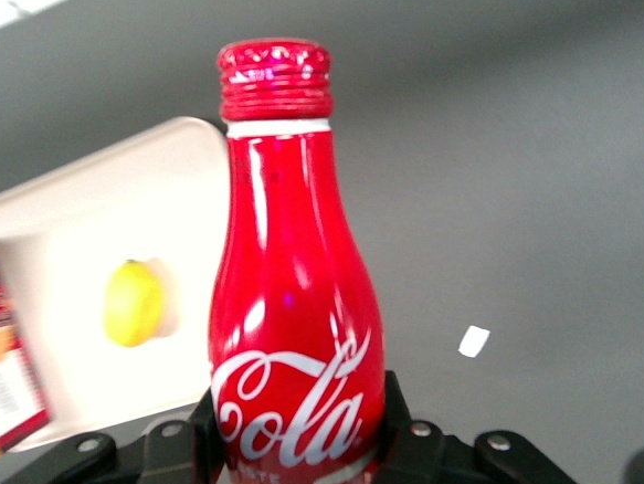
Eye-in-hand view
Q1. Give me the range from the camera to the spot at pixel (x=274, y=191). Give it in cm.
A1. 10.0 centimetres

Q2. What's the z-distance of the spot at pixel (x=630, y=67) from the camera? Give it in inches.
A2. 12.7 inches

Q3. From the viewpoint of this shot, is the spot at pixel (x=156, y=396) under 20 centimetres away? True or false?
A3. false

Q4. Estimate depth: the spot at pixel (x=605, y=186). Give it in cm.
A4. 33.6 centimetres

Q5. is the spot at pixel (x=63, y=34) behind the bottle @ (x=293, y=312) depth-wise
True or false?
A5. true

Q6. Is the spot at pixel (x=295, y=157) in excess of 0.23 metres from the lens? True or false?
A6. false

